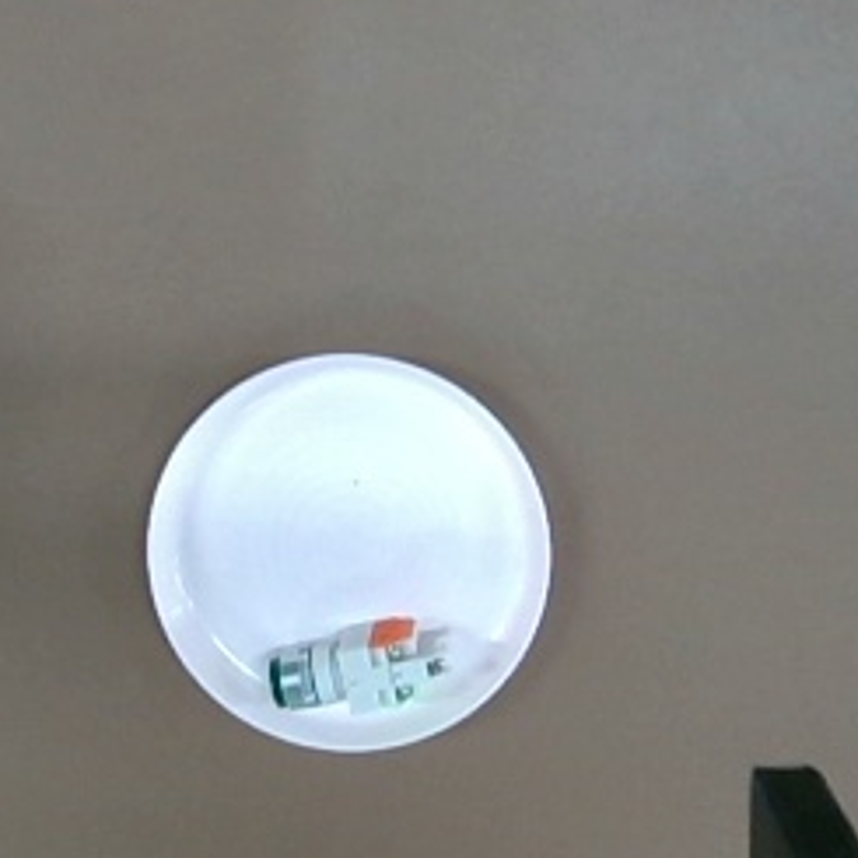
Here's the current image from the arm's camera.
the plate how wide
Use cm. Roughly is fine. approximately 18cm
